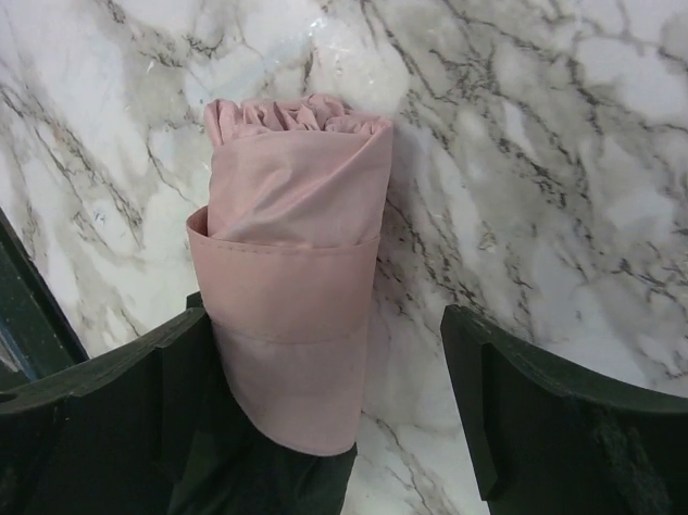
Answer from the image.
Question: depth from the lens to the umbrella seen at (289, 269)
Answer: 12.3cm

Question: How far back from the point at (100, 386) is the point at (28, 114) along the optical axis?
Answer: 15.6cm

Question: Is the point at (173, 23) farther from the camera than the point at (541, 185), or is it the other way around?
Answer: the point at (173, 23)

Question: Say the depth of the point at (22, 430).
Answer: 6.2cm

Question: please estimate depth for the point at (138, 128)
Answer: 20.5cm

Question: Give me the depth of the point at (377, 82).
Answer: 15.0cm

